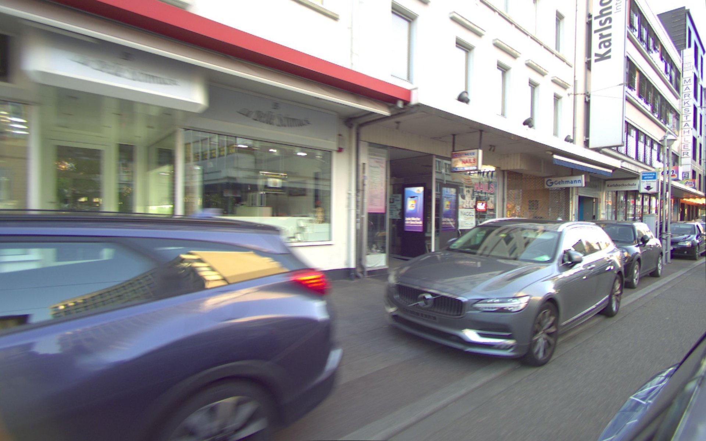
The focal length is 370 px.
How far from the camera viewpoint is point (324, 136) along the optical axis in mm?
7168

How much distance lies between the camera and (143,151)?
7.39 meters

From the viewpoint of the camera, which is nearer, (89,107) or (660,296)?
(89,107)

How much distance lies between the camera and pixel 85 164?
8.65 meters

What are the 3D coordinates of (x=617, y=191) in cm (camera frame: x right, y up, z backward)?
(1534, 137, -2075)

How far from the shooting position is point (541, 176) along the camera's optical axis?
591 inches

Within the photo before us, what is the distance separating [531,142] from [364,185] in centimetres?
537

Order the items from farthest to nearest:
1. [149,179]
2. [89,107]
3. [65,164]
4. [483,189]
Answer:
[483,189] > [65,164] > [149,179] > [89,107]

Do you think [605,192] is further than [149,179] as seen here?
Yes

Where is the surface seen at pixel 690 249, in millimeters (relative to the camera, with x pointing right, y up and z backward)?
(13068, -1234, -13936)

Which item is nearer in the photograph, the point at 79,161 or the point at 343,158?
the point at 343,158

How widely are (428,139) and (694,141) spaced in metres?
37.4

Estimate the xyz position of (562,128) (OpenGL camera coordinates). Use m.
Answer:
(9.13, 3.61, -15.58)

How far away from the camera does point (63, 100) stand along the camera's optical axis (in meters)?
4.50

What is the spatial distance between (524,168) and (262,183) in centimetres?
938

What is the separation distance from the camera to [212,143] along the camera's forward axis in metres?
7.08

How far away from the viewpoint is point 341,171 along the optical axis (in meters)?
7.75

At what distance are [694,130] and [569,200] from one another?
28.2 m

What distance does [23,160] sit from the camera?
6228mm

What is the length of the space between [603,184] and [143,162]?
20.6m

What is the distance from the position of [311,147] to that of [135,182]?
11.7 ft

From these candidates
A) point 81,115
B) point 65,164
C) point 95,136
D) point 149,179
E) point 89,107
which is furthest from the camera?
point 65,164

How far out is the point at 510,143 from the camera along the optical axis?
1032 cm
